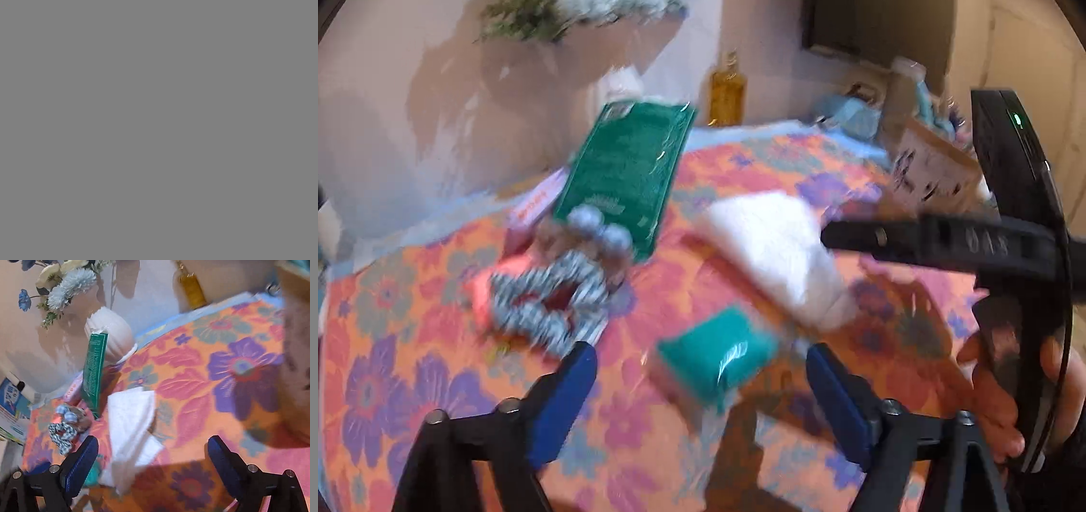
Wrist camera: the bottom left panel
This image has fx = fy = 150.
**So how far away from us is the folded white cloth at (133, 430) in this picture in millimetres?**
140

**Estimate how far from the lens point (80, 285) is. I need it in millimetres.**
184

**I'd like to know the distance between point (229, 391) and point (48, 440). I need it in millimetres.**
371

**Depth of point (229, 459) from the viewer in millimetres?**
75

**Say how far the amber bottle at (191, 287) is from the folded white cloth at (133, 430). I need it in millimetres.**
333

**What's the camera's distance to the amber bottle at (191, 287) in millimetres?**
291

